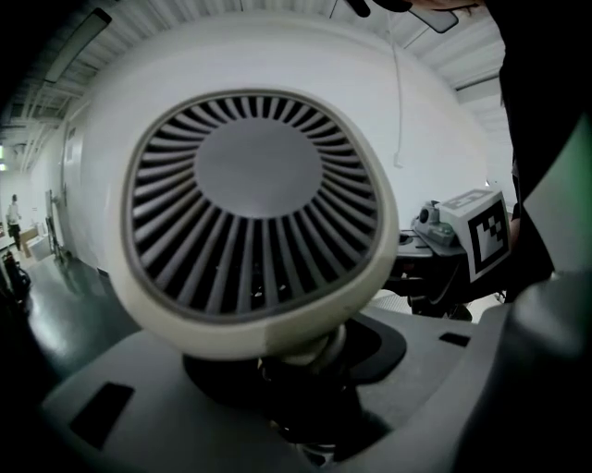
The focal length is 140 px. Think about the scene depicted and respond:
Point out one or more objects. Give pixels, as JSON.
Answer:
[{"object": "hair dryer", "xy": [260, 193]}]

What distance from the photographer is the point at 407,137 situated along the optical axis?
30.27 inches

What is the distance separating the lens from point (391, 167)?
0.831 metres

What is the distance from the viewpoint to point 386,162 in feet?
2.679

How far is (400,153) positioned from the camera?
803 mm

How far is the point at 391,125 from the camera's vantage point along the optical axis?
73.8 centimetres

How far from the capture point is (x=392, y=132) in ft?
2.476
